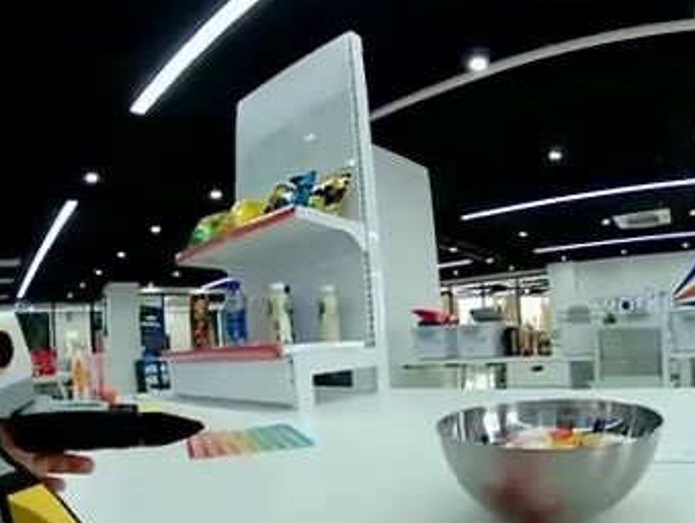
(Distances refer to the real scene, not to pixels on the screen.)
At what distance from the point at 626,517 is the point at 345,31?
2.97 m

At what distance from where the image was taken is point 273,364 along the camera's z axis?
3.586 feet

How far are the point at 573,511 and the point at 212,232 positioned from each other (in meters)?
1.50

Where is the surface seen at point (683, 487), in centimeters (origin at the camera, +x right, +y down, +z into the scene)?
(34.2, 20.2, 28.9)

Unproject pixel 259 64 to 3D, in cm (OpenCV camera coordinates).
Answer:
(-62.0, -146.0, 288.1)

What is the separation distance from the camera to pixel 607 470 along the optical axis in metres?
0.23

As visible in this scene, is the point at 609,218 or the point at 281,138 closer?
the point at 281,138

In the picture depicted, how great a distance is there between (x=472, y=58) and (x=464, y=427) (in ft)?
8.93

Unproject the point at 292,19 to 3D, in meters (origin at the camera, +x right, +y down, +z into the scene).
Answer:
(-0.344, -1.599, 2.487)

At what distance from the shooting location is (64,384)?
16.369 feet

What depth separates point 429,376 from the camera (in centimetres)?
317.3

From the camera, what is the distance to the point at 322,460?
1.830 feet

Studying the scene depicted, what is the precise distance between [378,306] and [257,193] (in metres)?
0.77

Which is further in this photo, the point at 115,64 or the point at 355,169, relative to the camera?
the point at 115,64

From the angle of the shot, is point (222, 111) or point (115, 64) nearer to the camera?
point (115, 64)

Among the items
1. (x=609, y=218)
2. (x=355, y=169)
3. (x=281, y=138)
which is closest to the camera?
(x=355, y=169)

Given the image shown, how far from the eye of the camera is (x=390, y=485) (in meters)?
0.44

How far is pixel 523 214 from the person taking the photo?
5.73 meters

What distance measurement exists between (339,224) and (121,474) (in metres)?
0.93

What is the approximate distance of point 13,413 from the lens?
0.672 ft

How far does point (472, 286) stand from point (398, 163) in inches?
106.30

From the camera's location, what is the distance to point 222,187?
15.252 feet

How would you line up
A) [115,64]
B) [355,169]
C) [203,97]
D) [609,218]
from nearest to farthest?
[355,169]
[115,64]
[203,97]
[609,218]
